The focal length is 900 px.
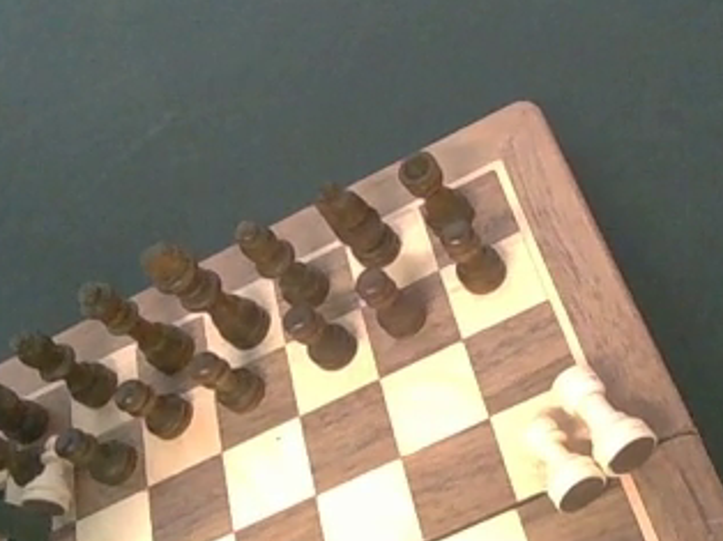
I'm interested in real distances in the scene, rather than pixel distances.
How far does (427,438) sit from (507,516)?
0.037 meters

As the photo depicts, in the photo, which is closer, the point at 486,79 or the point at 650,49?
the point at 650,49

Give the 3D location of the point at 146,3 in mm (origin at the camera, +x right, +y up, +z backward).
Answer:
(-117, 147, -522)

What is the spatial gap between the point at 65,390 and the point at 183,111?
0.521 feet

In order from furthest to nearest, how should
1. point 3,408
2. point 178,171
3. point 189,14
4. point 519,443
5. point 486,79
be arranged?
point 189,14, point 178,171, point 486,79, point 3,408, point 519,443

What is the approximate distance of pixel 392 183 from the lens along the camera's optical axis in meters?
0.338

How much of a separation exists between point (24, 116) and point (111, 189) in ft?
0.340

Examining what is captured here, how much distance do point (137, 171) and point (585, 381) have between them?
27.4 cm

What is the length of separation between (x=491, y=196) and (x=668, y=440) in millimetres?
110

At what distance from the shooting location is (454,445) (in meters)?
0.271

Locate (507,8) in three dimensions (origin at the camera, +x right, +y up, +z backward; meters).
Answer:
(0.064, 0.114, -0.391)

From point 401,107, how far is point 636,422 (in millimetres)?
198

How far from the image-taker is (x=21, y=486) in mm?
336

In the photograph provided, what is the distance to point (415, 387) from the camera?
288 mm

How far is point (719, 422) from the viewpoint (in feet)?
0.856

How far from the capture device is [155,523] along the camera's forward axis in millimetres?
309

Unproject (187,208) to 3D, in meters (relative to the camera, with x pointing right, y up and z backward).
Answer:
(-0.077, 0.027, -0.420)

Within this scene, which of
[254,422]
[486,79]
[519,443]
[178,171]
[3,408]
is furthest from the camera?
[178,171]

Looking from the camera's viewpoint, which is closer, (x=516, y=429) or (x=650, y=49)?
(x=516, y=429)

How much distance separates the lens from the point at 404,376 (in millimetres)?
292

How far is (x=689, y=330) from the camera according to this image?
0.280 meters

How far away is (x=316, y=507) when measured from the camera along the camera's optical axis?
0.283 meters

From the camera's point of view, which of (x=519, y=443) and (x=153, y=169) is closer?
(x=519, y=443)
